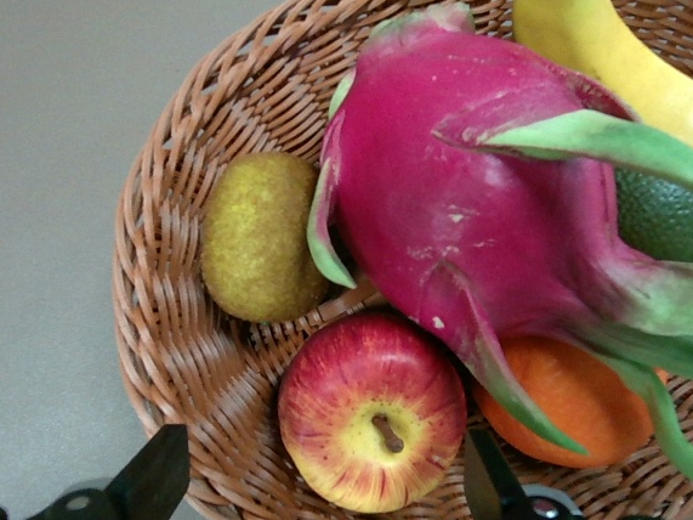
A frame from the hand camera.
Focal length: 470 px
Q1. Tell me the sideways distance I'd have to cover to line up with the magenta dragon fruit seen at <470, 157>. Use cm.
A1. Right 4.2 cm.

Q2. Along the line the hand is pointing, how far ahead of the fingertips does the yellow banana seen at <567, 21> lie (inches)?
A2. 1.4 in.

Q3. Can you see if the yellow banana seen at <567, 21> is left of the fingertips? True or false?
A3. False.

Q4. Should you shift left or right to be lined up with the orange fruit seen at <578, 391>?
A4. Right.

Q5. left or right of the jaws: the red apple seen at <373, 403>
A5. Right.

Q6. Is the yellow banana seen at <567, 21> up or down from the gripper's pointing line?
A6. Up.

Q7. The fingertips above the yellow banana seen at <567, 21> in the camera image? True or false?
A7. False.

